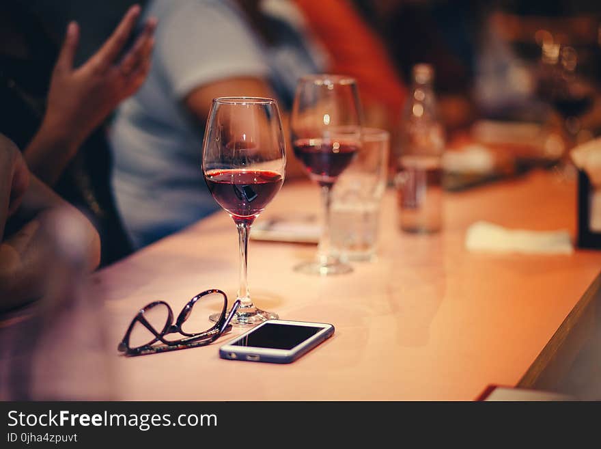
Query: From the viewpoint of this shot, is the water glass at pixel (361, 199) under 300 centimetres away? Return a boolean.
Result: true
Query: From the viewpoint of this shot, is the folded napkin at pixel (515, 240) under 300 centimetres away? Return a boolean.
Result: true
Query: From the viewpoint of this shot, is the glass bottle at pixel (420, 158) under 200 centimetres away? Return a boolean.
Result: true
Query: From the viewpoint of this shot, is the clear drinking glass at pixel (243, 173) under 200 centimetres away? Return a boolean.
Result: true
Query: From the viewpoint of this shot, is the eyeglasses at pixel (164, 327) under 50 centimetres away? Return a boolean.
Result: false
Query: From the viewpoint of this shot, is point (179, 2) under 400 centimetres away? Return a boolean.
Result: true
